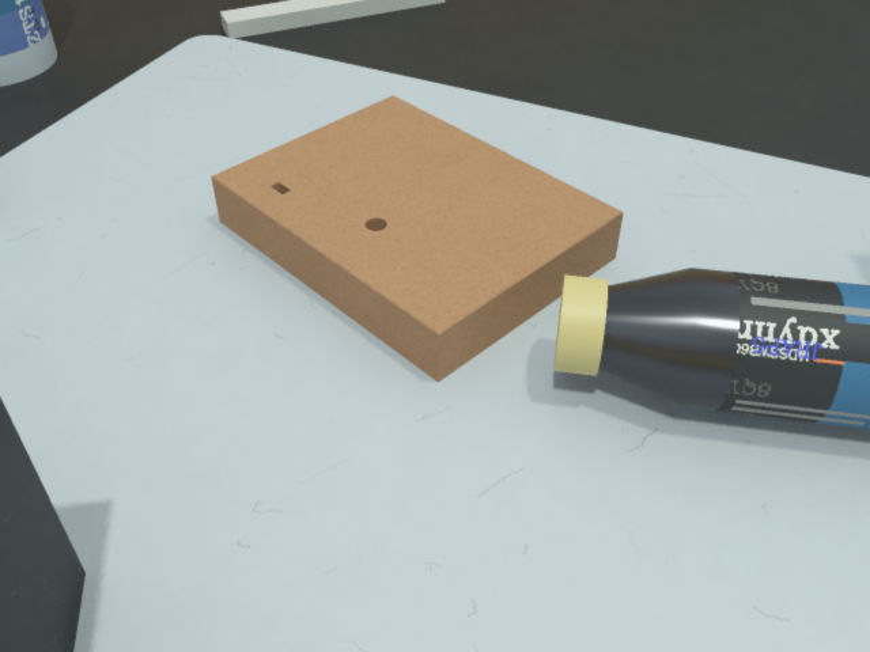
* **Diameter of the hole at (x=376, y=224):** 0.8 cm
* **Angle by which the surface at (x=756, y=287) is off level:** 4 degrees
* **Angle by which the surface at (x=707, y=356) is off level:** 62 degrees
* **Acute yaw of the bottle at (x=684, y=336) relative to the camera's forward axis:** 81 degrees
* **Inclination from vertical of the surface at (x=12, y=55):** 1 degree
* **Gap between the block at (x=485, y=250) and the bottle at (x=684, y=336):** 1.4 cm
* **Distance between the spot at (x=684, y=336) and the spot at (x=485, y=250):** 7.9 cm
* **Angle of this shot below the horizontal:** 42 degrees
